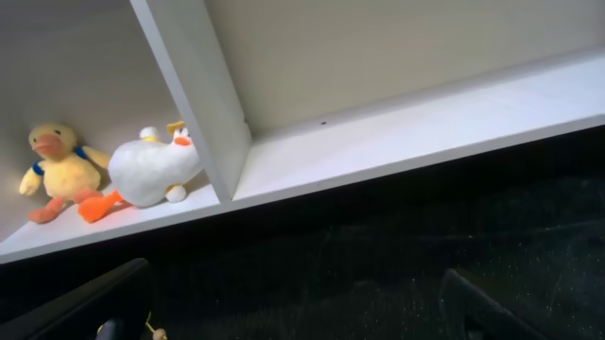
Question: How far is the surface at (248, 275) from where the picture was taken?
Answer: approx. 34.8 cm

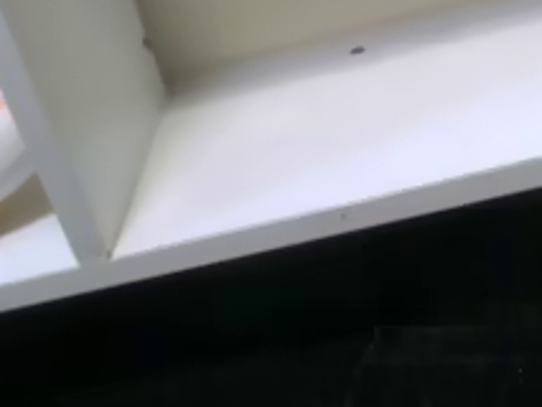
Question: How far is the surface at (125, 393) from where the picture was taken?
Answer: approx. 39.5 cm

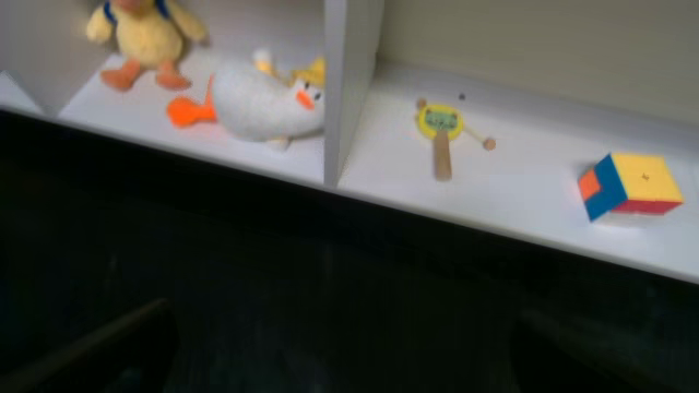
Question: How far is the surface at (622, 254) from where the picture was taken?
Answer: approx. 33.3 cm

